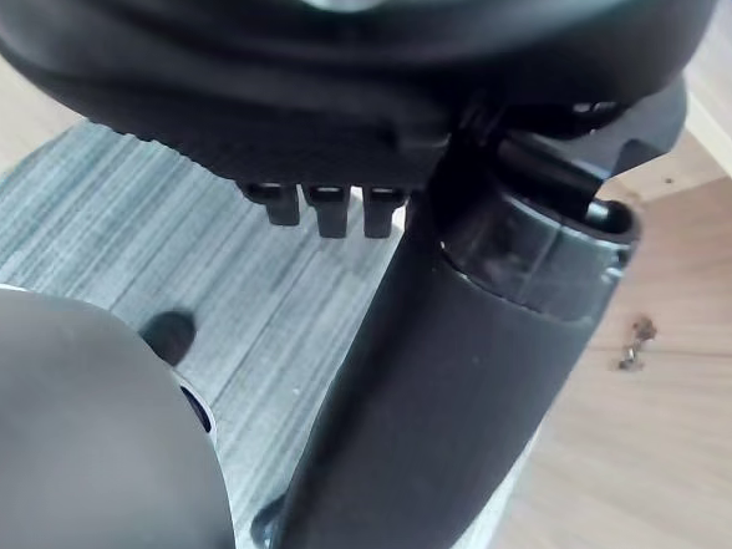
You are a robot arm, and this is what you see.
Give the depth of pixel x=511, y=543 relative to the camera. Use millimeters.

650

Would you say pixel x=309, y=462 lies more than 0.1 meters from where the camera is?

No

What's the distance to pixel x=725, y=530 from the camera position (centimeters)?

38.8

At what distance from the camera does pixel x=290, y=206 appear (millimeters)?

134

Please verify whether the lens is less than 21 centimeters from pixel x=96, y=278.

No

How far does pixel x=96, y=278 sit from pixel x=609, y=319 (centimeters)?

82.8

